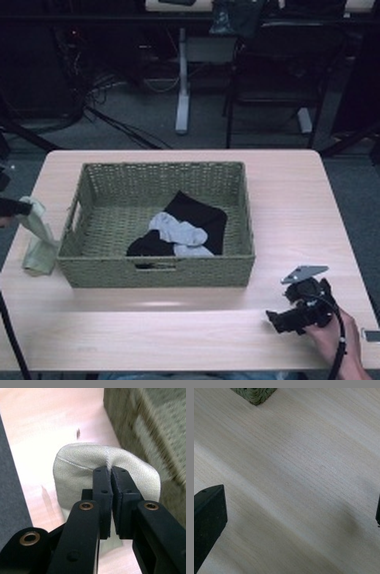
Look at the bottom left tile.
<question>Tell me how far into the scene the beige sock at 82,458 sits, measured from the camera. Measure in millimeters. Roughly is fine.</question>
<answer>129 mm</answer>
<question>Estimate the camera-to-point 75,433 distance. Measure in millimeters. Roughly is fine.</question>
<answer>281 mm</answer>
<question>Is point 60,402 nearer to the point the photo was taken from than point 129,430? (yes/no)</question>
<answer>no</answer>
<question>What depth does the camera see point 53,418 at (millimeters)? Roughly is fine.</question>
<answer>286 mm</answer>
